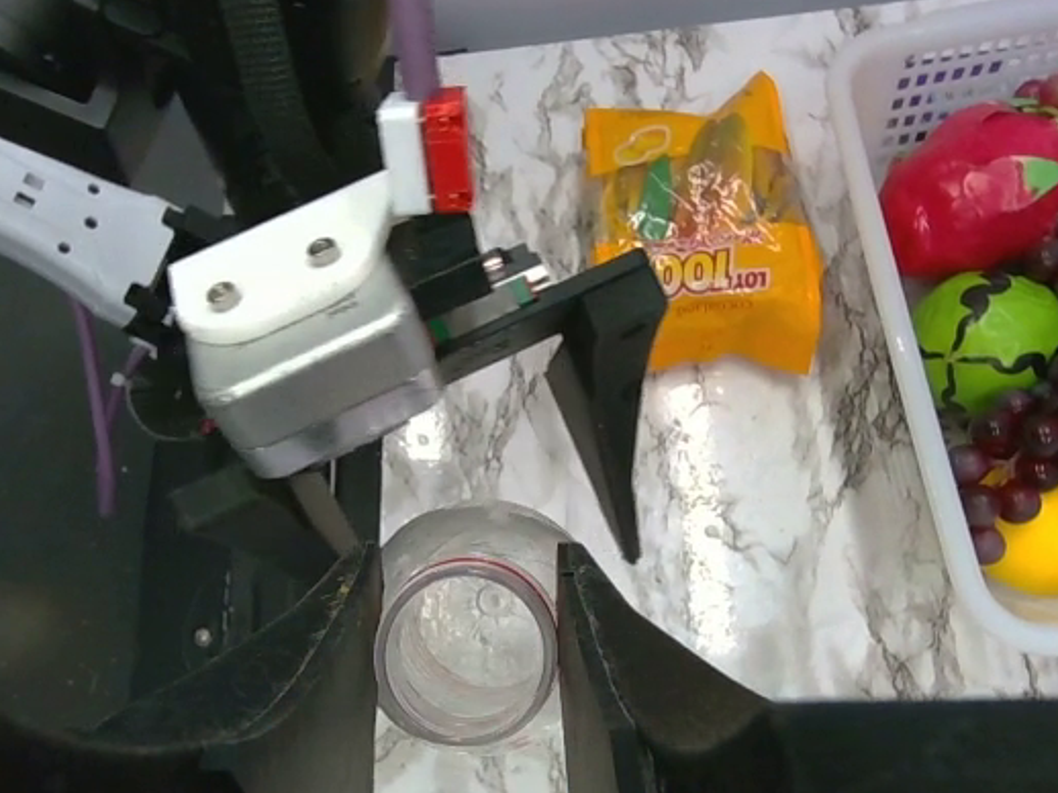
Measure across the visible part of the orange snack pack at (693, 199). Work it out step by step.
Actual size ~ 15.1 cm
Edges: (675, 112), (726, 354)
Size in the image = sqrt((726 - 675)**2 + (354 - 112)**2) = 247 px
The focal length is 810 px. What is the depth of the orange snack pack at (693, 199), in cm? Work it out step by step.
Depth = focal length * actual size / size in the image = 810 * 15.1 / 247 = 49.5 cm
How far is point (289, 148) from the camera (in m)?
0.196
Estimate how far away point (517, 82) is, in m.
0.604
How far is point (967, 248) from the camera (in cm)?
43.8
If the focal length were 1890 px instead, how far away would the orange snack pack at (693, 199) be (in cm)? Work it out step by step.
Depth = focal length * actual size / size in the image = 1890 * 15.1 / 247 = 115.5 cm
